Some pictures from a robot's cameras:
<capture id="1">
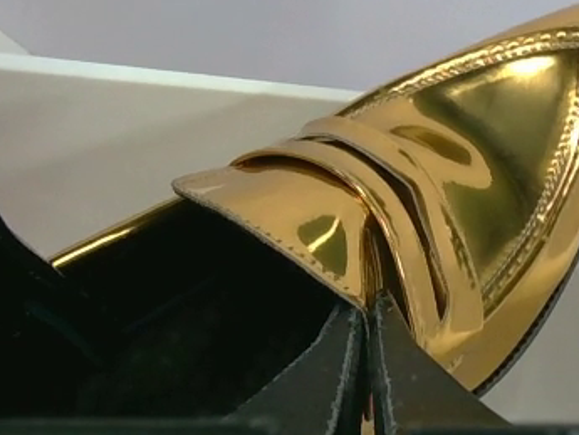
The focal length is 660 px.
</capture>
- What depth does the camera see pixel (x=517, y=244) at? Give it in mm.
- roughly 155 millimeters
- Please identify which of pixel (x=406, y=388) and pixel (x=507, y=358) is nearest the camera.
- pixel (x=406, y=388)
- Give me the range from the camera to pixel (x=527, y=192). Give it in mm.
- roughly 161 millimeters
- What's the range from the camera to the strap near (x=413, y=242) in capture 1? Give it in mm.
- roughly 141 millimeters
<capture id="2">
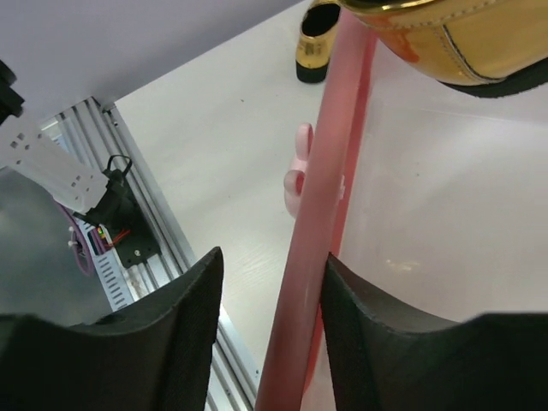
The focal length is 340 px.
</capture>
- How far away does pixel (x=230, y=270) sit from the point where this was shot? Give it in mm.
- roughly 583 millimeters
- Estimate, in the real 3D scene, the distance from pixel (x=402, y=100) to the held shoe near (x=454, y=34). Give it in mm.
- roughly 240 millimeters
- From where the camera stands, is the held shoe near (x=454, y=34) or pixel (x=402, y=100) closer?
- the held shoe near (x=454, y=34)
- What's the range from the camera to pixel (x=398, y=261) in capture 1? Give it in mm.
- roughly 137 millimeters
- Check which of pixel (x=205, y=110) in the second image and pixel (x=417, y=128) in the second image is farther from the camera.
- pixel (x=205, y=110) in the second image
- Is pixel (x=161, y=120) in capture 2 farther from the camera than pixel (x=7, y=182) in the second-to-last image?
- yes
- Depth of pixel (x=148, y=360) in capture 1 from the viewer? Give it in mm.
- roughly 168 millimeters
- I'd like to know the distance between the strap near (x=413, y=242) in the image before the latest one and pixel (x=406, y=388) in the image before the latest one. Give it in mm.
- roughly 56 millimeters
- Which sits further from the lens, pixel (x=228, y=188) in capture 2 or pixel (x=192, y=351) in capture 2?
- pixel (x=228, y=188) in capture 2
